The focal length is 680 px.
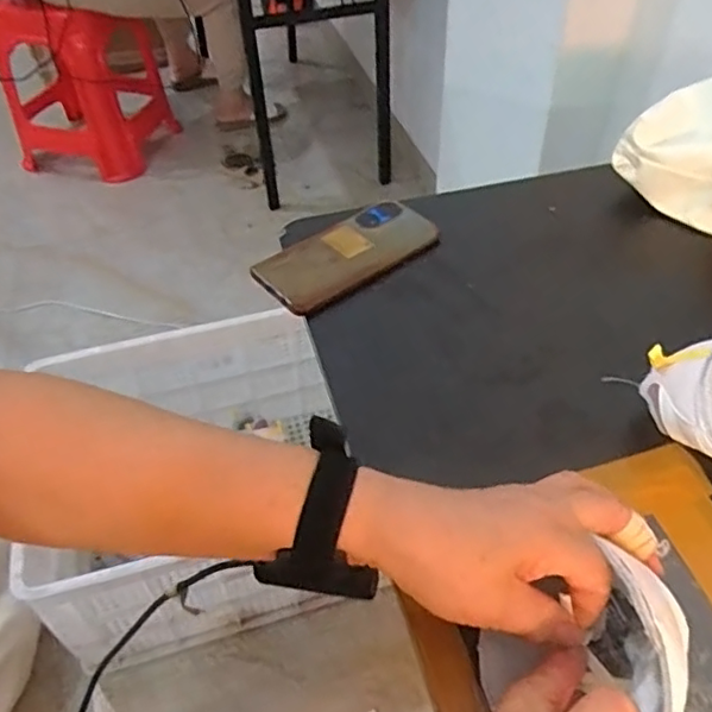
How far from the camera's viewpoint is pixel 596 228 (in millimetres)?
661

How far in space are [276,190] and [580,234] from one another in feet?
4.781

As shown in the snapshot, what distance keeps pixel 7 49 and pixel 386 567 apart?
2129 mm

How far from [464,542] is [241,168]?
6.317ft

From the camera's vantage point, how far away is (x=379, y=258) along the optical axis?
61.7 centimetres

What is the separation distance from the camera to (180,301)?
1781 millimetres

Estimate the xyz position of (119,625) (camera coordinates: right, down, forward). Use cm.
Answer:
(-33.6, 38.3, 101.1)

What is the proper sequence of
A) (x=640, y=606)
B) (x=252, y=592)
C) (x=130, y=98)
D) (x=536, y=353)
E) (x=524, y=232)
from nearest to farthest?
(x=640, y=606) → (x=536, y=353) → (x=524, y=232) → (x=252, y=592) → (x=130, y=98)

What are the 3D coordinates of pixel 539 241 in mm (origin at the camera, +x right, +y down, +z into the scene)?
(175, -109, 638)

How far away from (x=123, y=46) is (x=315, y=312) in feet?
7.261

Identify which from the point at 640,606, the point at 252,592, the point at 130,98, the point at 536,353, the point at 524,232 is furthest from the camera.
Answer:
the point at 130,98

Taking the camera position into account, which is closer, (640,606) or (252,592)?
(640,606)

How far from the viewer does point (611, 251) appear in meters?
0.642

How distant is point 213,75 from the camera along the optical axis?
2.428m

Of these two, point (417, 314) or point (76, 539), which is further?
point (417, 314)

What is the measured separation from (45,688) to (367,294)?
89.2 cm

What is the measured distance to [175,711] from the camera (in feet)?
3.601

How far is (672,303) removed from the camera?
0.570 m

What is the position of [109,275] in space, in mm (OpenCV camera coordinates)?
(-655, -219, 1838)

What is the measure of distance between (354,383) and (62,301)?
1.468 meters

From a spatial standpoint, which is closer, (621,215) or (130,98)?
(621,215)

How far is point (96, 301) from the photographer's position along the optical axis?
178.1 centimetres

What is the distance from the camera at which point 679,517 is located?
434mm
